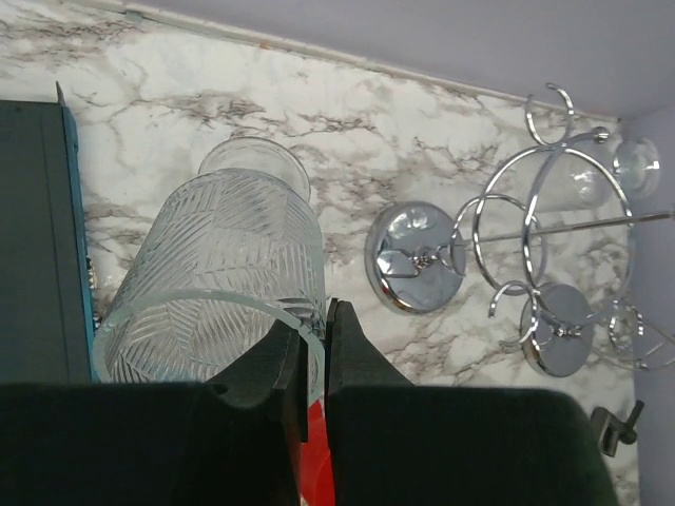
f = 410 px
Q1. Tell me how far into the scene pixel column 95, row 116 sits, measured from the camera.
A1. 39.4 cm.

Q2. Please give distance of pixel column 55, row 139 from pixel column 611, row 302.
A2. 80.8 cm.

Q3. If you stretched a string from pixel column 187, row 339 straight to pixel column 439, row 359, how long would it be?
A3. 46.1 cm.

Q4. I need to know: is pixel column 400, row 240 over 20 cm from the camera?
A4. Yep.

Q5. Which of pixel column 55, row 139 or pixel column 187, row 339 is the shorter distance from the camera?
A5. Pixel column 187, row 339.

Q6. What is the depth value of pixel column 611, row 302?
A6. 70.2 cm.

